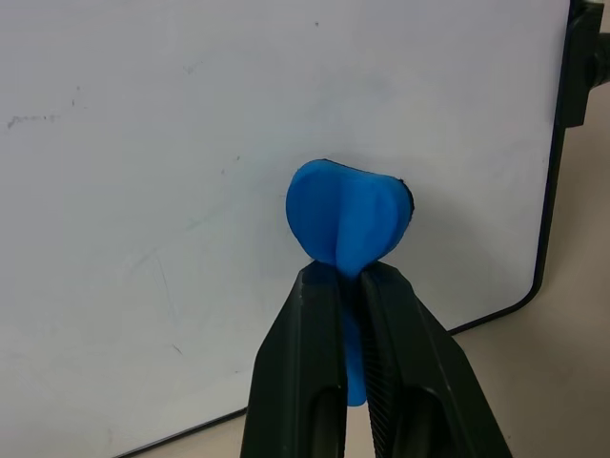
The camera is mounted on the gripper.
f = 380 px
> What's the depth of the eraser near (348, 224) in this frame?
approximately 9.0 cm
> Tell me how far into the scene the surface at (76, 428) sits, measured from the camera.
approximately 13.3 cm
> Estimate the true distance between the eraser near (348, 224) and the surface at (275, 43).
approximately 4.4 cm
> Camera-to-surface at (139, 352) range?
approximately 11.8 cm
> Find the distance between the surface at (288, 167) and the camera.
approximately 9.5 cm
